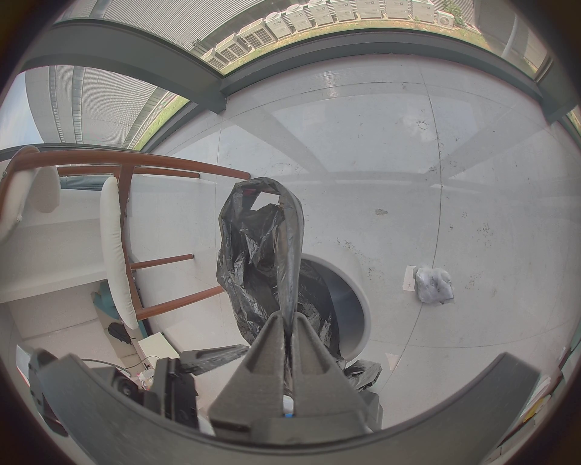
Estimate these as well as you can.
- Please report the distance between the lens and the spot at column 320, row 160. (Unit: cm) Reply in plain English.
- From the lens, the spot at column 320, row 160 is about 43.5 cm away.
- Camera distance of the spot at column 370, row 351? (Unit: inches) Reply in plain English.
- Relative to the camera, the spot at column 370, row 351 sits at a depth of 16.2 in.
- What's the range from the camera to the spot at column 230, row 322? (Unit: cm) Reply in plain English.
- Along the camera's viewing axis, the spot at column 230, row 322 is 68.8 cm out.
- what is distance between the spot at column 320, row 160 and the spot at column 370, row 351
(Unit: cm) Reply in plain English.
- distance from the spot at column 320, row 160 to the spot at column 370, row 351 is roughly 63.3 cm
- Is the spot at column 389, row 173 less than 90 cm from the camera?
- yep
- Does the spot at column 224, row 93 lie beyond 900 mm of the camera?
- nope
